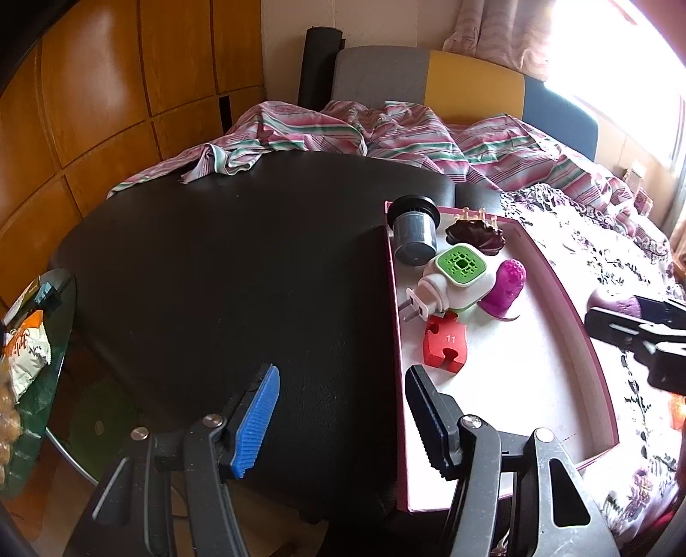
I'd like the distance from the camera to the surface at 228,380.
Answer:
Maybe 181 mm.
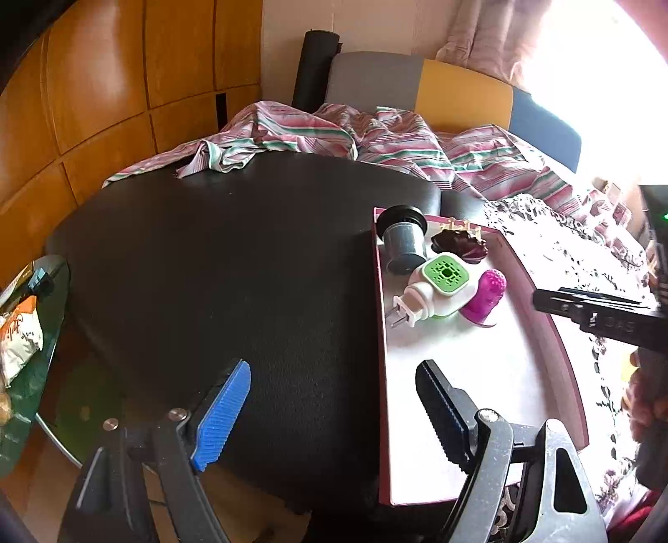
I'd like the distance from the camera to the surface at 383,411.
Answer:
Maybe 145 mm.
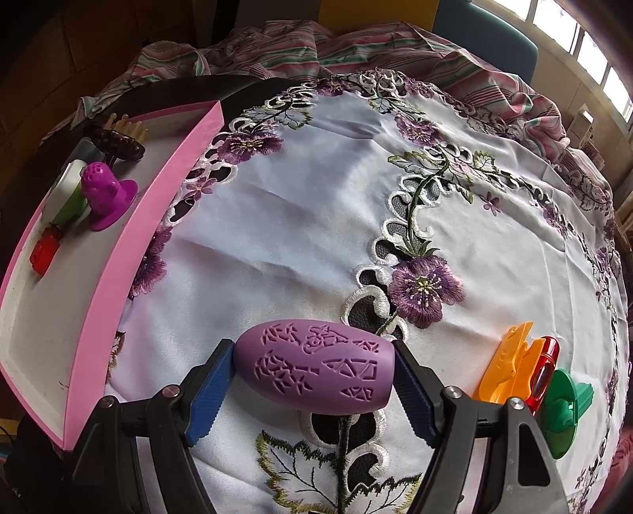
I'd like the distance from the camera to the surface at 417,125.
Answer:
Maybe 239 mm.
